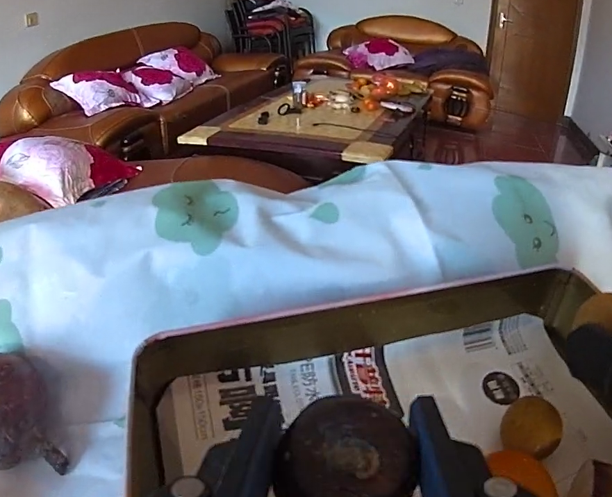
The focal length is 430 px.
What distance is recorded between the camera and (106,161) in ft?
4.20

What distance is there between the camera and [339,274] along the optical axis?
18.3cm

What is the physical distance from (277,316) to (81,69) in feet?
8.74

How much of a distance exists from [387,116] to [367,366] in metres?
1.68

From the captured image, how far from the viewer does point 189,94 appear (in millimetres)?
2457

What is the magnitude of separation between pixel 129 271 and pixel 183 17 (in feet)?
12.72

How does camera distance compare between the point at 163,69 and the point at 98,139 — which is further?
the point at 163,69

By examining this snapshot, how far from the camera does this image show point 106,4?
247.0 centimetres

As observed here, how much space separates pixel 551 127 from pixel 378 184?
438.4 centimetres

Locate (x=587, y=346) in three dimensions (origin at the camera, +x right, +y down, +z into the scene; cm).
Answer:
(8.7, 2.8, 10.9)

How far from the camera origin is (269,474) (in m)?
0.09

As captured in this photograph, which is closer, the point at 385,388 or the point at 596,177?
the point at 385,388

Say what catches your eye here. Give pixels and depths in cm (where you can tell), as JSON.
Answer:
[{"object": "orange", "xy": [522, 477]}, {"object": "yellowish fruit", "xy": [531, 428], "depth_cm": 13.1}, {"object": "metal tray", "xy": [356, 314], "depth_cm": 16.4}]

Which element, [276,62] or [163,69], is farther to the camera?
[276,62]

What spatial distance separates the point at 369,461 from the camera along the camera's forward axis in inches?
3.61

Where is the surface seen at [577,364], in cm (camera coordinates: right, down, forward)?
(8.6, 3.5, 11.1)

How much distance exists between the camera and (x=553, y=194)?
0.22m

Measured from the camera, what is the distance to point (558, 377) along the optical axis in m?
0.17
